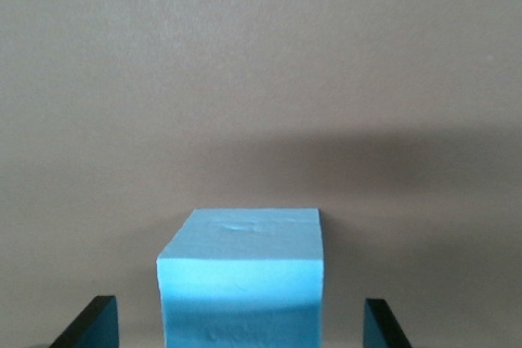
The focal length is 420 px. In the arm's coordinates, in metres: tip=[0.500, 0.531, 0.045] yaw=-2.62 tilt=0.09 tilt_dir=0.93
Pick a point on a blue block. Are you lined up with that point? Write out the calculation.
Blue block: at (245, 327)
Spot straight below the gripper: (244, 307)
Offset right in the image ≈ 0.001 m
Offset up in the image ≈ -0.002 m
Image right, in the arm's axes = (cos(yaw), sin(yaw)) = (cos(-2.62), sin(-2.62)) = (-0.867, -0.498)
Image up, in the arm's axes = (-sin(yaw), cos(yaw)) = (0.498, -0.867)
Move = offset right * image right + offset up * image up = 0.001 * (-0.867, -0.498) + (-0.002) * (0.498, -0.867) = (-0.002, 0.001) m
Goal = tip + move = (0.500, 0.531) + (-0.002, 0.001) = (0.498, 0.532) m
Distance to move = sqrt((-0.002)^2 + 0.001^2) = 0.002 m
Lined up (within 0.02 m)? 0.002 < 0.02, so yes
